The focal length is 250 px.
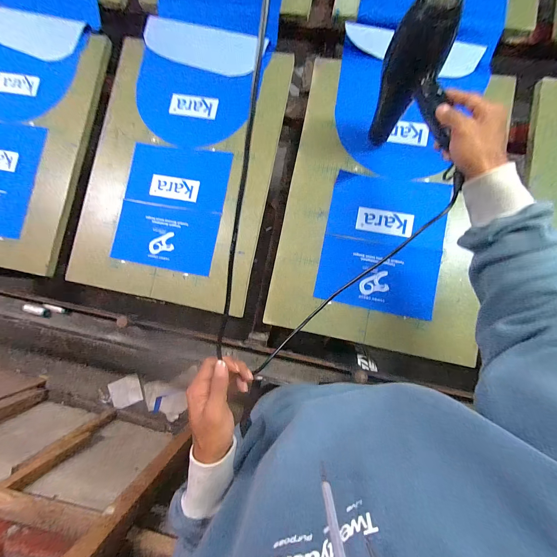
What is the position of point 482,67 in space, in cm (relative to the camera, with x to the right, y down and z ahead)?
(44.3, -45.9, 54.2)

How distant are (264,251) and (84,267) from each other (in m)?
0.452

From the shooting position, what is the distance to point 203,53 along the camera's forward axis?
0.629 metres

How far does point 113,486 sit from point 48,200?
43.97 inches

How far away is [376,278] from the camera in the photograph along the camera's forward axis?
541 mm

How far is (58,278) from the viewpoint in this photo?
63.6 cm

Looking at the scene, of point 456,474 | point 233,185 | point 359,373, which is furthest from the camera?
point 233,185

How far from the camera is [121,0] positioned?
638 mm

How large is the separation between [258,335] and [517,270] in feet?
1.632

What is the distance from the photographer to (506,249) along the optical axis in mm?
305

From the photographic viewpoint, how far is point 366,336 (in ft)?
1.755

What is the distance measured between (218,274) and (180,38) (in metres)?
0.616

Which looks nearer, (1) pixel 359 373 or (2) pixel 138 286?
(1) pixel 359 373

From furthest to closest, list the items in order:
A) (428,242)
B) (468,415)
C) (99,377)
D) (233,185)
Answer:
(99,377)
(233,185)
(428,242)
(468,415)

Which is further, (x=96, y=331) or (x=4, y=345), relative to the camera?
(x=4, y=345)

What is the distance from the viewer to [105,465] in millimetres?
1084

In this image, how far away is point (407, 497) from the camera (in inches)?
7.28

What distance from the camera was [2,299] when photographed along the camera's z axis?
62.2cm

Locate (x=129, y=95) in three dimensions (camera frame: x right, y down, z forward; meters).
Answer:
(-0.371, -0.455, 0.621)

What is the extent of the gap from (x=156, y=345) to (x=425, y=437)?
547 mm

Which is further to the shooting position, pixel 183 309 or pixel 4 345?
pixel 4 345

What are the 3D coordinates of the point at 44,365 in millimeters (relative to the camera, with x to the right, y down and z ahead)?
(-1350, 503, 1436)

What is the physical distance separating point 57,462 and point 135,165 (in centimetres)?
121.4
